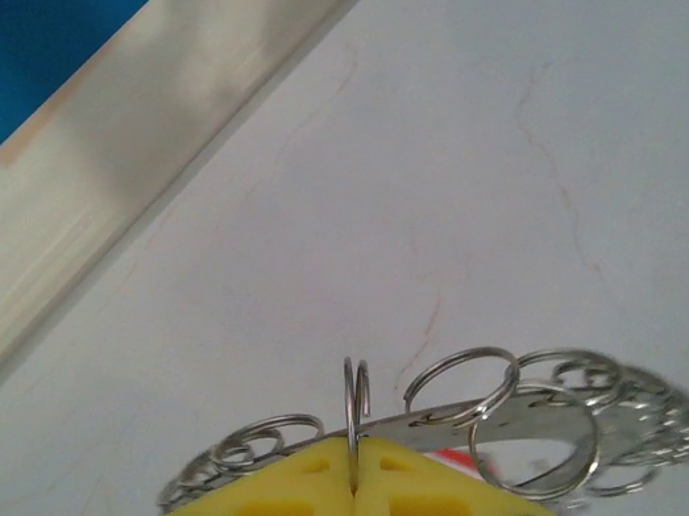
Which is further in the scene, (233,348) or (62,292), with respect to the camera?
(62,292)

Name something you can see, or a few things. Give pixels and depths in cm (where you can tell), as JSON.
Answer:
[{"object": "wooden wall strip", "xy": [86, 182], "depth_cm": 47.0}, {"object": "keyring", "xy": [532, 412]}]

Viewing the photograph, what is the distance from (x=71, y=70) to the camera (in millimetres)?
418

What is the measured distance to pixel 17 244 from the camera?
45.0cm

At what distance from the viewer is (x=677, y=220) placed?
1.126 feet

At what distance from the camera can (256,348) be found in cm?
40.0

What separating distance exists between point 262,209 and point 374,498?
0.409 meters

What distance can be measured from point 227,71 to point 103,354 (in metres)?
0.294

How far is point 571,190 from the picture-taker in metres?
0.378

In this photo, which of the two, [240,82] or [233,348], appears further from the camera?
[240,82]

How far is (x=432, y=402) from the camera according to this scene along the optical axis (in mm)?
339

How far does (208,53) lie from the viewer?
1.628 feet

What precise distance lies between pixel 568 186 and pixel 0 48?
426 mm

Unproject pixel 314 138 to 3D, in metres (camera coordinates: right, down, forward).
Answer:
(-0.028, -0.110, 0.483)

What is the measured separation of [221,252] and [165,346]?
93mm

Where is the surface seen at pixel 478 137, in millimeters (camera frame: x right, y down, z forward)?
(110, -98, 426)

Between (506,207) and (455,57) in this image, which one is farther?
(455,57)

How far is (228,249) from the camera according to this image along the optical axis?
454mm
